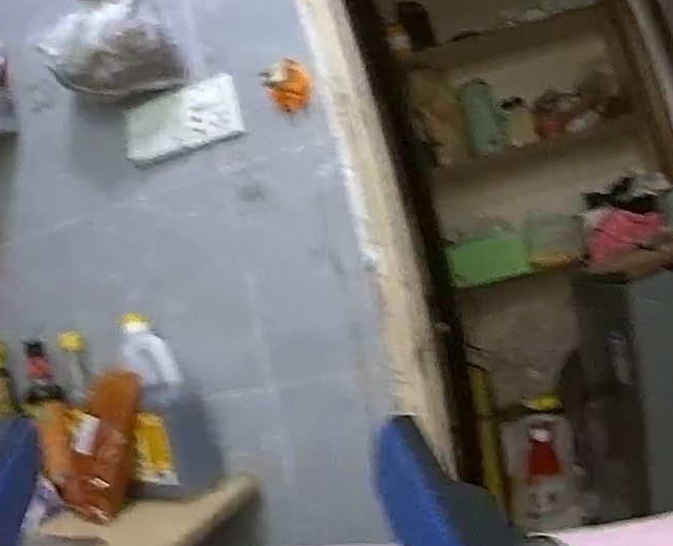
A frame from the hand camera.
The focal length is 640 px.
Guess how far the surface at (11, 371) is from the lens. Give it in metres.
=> 0.946 metres
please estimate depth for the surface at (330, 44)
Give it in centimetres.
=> 82.4 centimetres
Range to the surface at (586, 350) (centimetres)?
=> 148.1 centimetres
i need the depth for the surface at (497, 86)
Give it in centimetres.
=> 206.2 centimetres
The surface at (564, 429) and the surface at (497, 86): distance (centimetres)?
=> 111.7 centimetres
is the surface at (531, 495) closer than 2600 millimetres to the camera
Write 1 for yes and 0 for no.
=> 1
